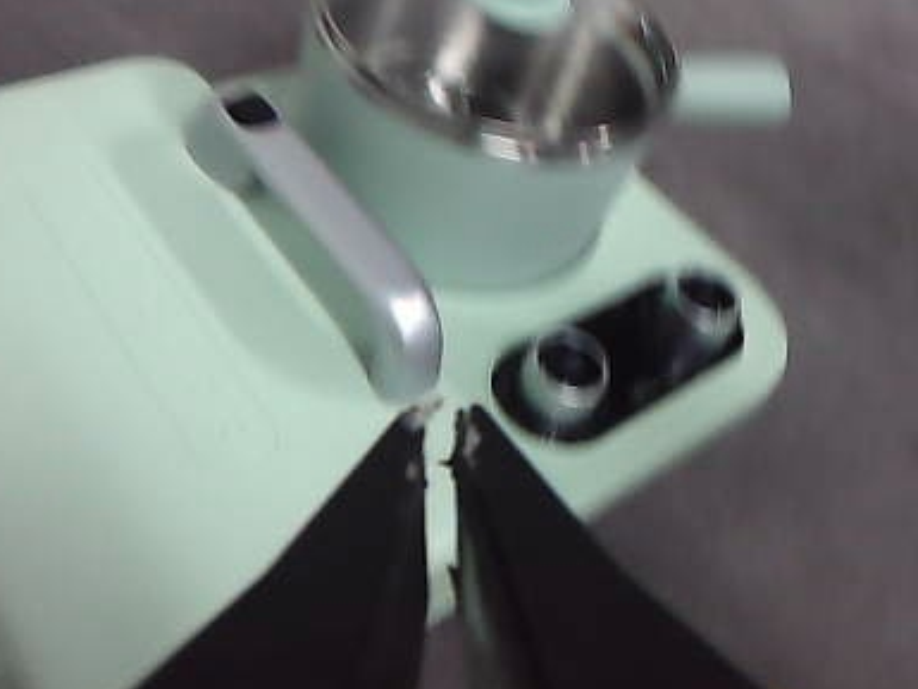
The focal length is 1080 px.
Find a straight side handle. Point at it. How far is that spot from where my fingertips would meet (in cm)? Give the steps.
Where the fingertips would meet: pixel (451, 444), depth ≈ 12.3 cm
Straight side handle: pixel (721, 87), depth ≈ 51.6 cm
Ahead = object depth - fingertip depth = 51.6 - 12.3 = 39.3 cm
Right of the fingertips ≈ 13.2 cm
Down from the fingertips ≈ -7.6 cm
Straight-line distance = √(ahead² + right² + down²) = √(39.3² + 13.2² + (-7.6)²) = 42.1 cm
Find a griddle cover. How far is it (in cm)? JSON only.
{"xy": [56, 325], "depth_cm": 36.5}
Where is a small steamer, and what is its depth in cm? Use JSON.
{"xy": [482, 172], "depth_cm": 40.2}
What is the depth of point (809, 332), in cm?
57.5
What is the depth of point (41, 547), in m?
0.310
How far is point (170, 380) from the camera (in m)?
0.360
